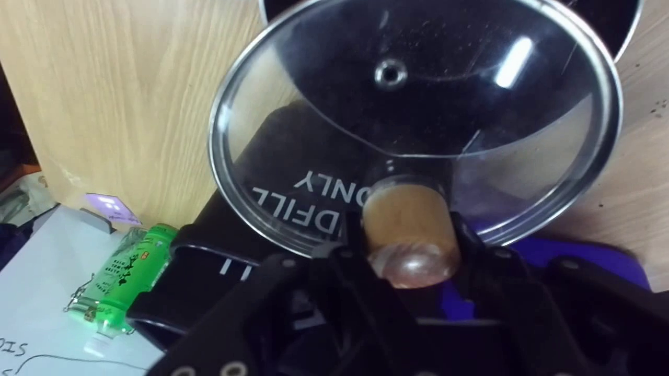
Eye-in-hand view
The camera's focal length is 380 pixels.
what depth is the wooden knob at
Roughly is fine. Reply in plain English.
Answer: Depth: 14 cm.
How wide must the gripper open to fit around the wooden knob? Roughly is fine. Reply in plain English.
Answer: It's about 3 cm across.
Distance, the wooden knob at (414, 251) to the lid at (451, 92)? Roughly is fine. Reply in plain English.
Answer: About 6 cm.
